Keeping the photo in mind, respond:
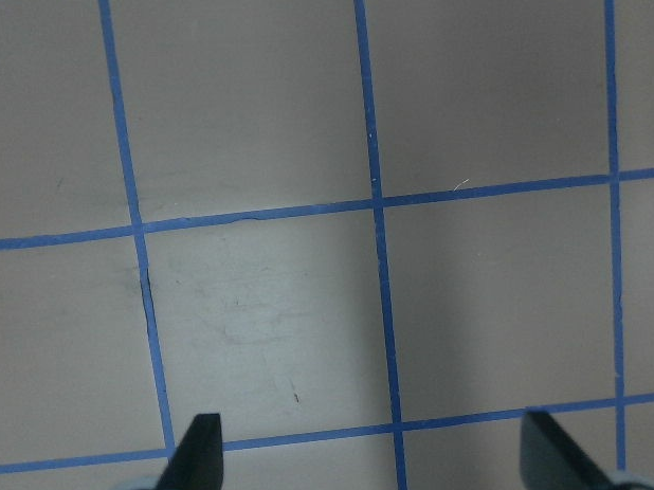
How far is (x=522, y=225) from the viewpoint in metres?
0.495

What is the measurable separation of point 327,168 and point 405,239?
0.349ft

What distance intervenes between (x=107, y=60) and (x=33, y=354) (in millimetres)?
304

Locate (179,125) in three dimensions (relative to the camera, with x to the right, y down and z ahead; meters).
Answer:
(-0.144, -0.117, 0.478)

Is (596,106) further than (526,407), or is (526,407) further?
(526,407)

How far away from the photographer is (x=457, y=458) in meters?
0.525

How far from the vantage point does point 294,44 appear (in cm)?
47.1

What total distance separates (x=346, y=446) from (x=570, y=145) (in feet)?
1.268

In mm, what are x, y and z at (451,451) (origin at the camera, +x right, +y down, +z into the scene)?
(133, 222, 524)

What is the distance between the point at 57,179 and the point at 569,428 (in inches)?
23.16

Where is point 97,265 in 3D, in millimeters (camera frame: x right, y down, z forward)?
(-230, 20, 493)

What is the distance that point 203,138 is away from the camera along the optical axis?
48.0 cm

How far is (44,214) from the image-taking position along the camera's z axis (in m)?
0.486

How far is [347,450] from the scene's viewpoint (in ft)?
1.712

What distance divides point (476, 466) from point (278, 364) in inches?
9.51

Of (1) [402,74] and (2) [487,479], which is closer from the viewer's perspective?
(1) [402,74]

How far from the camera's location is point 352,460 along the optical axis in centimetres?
52.3

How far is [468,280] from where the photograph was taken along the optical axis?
1.646 ft

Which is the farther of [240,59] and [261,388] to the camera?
[261,388]

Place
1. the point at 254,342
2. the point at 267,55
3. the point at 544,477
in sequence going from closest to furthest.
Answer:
the point at 544,477
the point at 267,55
the point at 254,342

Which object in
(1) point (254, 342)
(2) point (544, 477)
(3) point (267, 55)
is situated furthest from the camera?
(1) point (254, 342)

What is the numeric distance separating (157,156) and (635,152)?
477 mm

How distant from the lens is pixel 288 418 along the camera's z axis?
0.516m
